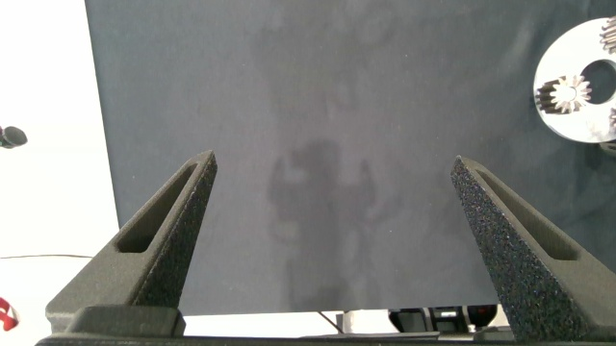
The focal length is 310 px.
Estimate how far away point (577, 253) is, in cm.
7.9
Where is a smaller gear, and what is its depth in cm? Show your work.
Position in the image: (563, 96)
Edges: (561, 77), (566, 112)
Span in the image = √((566 − 561)² + (112 − 77)²) = 35 px
Actual span ≈ 4.0 cm
Distance = focal length × actual span / span in the image = 310 × 4.0 / 35 = 35.4 cm
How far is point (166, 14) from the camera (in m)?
0.378
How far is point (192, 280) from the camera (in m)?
0.417
